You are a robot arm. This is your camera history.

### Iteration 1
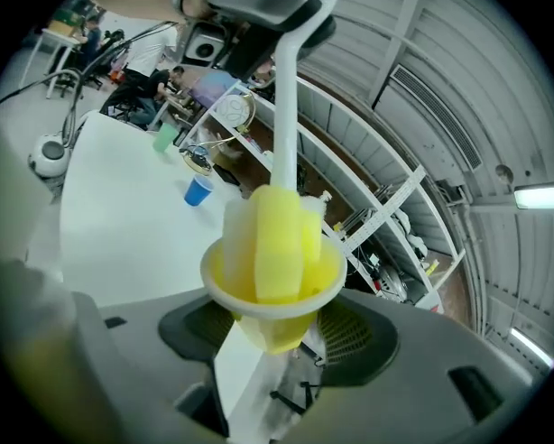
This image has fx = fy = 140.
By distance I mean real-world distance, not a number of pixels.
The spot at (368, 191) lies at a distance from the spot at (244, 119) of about 37 inches.
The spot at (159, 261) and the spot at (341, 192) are 66 inches apart.
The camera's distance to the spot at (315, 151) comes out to 47 inches.
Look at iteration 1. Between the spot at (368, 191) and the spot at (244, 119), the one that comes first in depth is the spot at (244, 119).
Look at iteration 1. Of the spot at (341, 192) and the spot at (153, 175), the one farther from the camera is the spot at (341, 192).

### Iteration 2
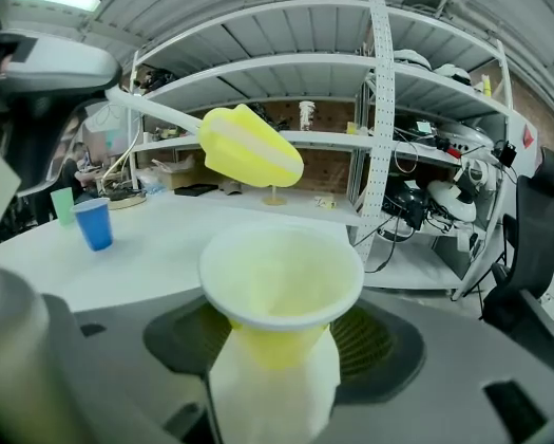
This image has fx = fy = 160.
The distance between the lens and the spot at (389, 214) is 32 inches.
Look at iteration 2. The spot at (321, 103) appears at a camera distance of 44 inches.

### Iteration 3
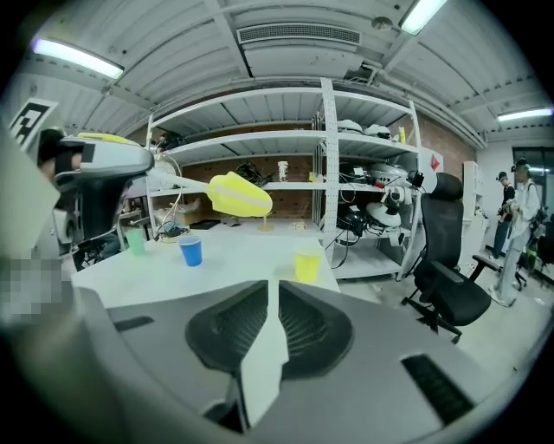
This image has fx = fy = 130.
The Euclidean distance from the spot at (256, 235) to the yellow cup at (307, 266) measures 15 inches.
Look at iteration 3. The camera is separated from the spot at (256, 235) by 24 inches.
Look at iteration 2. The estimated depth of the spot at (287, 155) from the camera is 5 inches.
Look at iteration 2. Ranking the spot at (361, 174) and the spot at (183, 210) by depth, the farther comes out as the spot at (361, 174).
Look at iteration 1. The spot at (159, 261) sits 7 inches from the camera.
